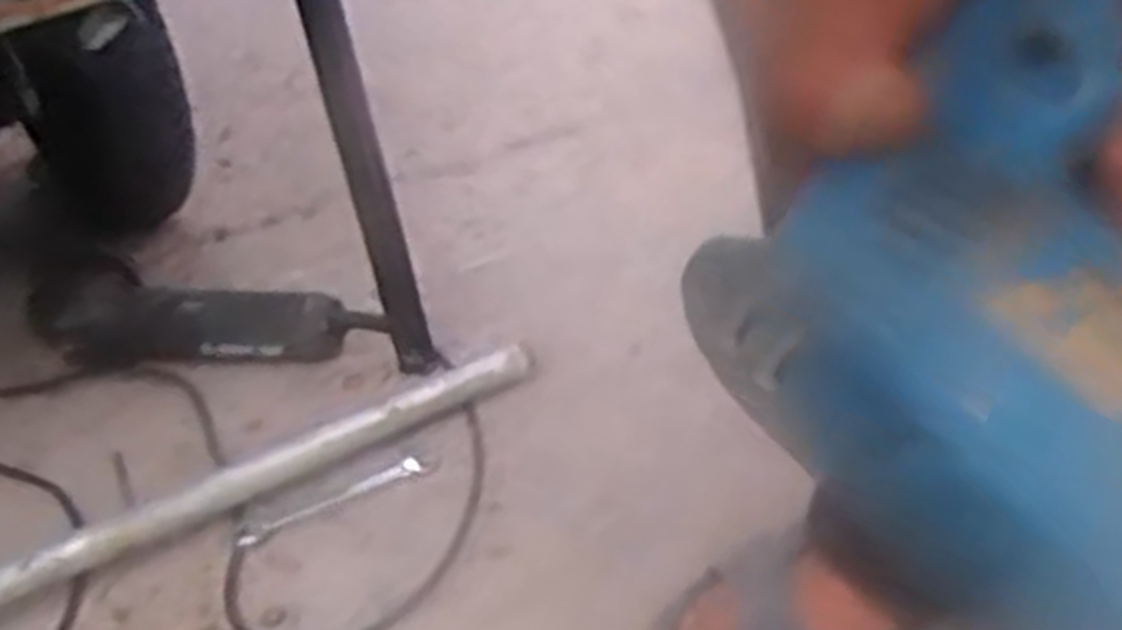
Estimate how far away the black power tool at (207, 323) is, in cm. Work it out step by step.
Opposite edges: (29, 319), (385, 319)
True size across the line of sight ≈ 30.2 cm
Size in pixels = 385 - 29 = 356 px
Focal length ≈ 1260 px
Distance = focal length · true size / size in pixels = 1260 · 30.2 / 356 = 106.9 cm
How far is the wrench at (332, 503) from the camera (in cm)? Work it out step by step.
Opposite edges: (234, 539), (427, 461)
True size across the line of sight ≈ 14.8 cm
Size in pixels = √((427 - 234)² + (539 - 461)²) = 208 px
Distance = focal length · true size / size in pixels = 1260 · 14.8 / 208 = 89.7 cm
